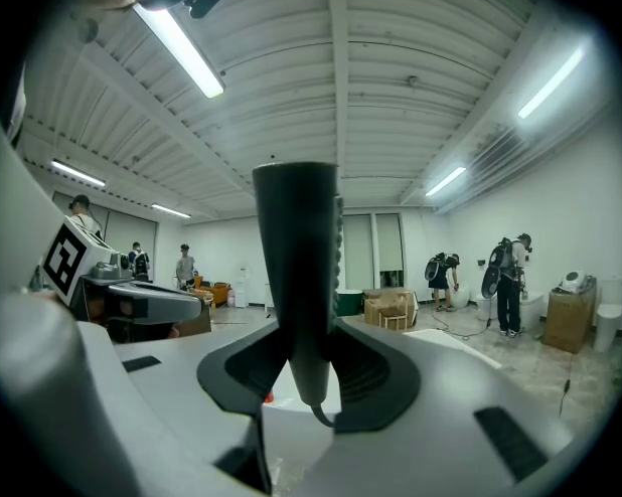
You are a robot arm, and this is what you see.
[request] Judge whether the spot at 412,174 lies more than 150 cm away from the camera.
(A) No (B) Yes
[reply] (B)
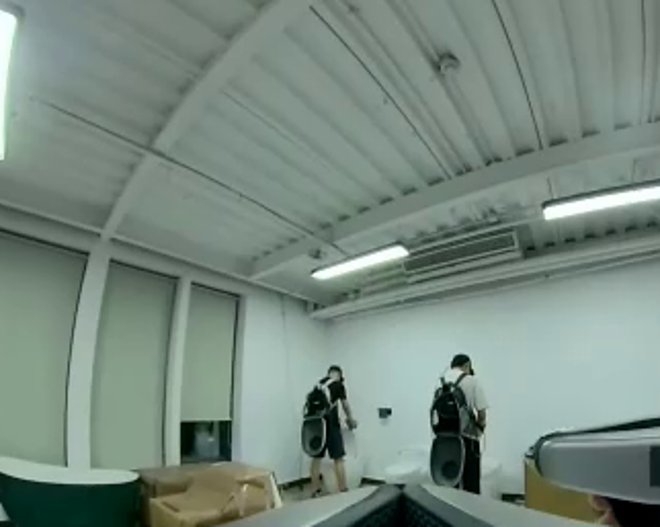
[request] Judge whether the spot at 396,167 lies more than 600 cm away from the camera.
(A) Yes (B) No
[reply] (B)
